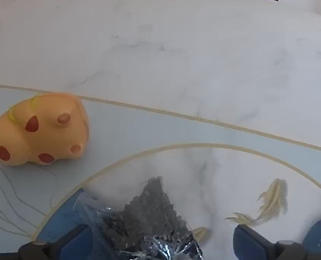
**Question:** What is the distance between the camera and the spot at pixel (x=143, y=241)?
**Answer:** 13.5 cm.

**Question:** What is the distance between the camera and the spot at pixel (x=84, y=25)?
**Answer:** 33.1 cm.

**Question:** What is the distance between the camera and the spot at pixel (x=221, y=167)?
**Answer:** 19.7 cm.

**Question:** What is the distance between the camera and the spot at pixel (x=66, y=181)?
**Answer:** 18.9 cm.

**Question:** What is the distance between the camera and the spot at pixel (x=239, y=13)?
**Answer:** 35.5 cm.

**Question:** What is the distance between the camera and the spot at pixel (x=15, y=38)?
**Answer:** 32.2 cm.

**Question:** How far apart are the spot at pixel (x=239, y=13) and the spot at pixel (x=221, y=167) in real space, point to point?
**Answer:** 25.4 cm.

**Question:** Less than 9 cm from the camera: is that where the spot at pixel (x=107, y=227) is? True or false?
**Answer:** False.

